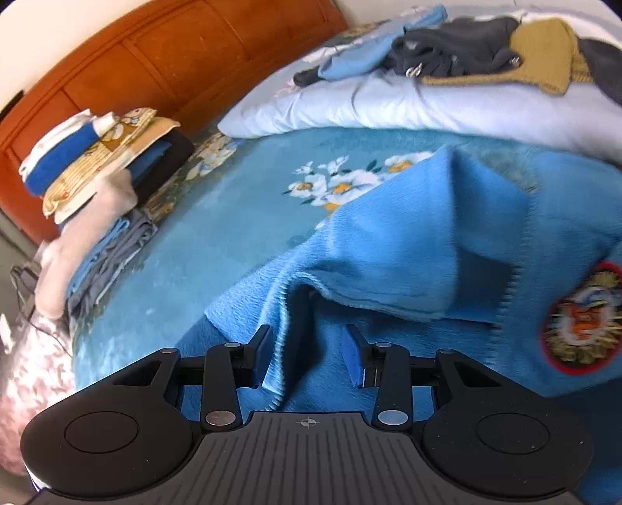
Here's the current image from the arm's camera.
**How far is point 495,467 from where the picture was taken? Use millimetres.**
37 mm

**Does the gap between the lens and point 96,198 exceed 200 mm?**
yes

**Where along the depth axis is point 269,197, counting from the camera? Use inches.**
15.9 in

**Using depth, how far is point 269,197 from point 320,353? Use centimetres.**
29.8 cm

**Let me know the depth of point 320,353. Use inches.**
6.0 in

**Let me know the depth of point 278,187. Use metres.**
0.413 m

